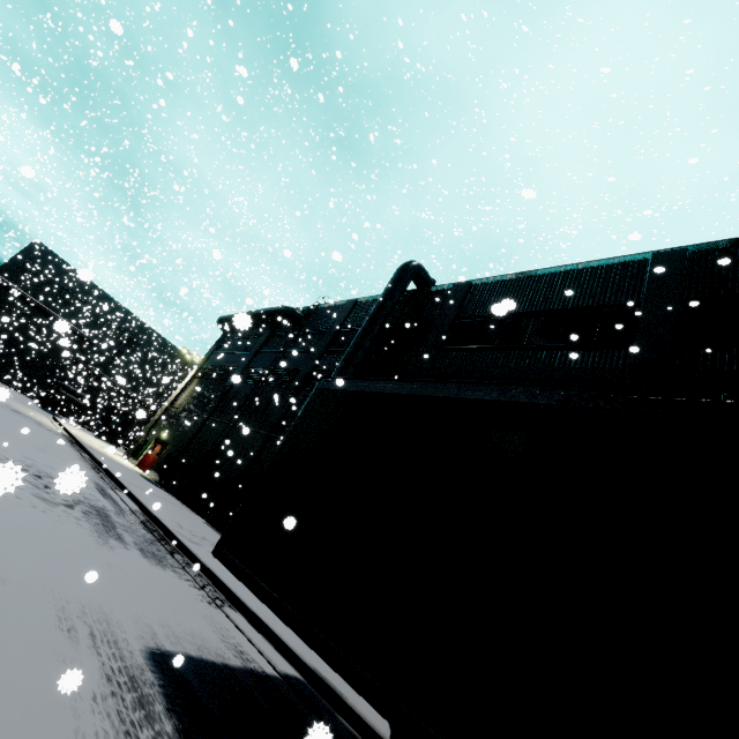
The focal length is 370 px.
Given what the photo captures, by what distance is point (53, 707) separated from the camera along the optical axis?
282 cm

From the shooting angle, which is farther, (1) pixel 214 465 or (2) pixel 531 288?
(1) pixel 214 465

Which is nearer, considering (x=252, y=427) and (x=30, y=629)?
(x=30, y=629)

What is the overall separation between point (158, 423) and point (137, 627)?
2865 centimetres

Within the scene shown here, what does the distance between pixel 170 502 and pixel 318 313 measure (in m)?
14.6

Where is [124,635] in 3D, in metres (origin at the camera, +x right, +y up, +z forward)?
(-2.89, -3.14, 4.36)

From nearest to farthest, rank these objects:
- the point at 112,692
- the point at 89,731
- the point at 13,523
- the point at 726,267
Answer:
the point at 89,731, the point at 112,692, the point at 13,523, the point at 726,267

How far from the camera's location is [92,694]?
10.5ft

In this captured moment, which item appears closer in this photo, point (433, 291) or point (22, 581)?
point (22, 581)

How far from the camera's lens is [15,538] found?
5.32 meters

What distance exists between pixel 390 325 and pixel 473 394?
16.2m

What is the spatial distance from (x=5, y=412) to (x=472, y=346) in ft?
74.8

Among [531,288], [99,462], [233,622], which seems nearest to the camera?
[233,622]

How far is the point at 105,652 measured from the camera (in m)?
3.85

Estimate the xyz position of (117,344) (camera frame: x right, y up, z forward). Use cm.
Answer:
(-3406, 335, 4988)

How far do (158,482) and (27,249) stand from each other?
39.7m

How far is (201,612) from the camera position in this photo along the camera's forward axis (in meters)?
6.52

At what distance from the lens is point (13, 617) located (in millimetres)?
3580

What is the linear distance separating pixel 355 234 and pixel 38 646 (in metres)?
7.88

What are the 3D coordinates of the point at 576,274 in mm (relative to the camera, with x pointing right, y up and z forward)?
(8230, 3783, 14672)

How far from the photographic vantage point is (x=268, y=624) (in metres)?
6.90

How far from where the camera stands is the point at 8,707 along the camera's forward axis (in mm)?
2607

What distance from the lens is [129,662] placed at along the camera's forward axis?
391 centimetres
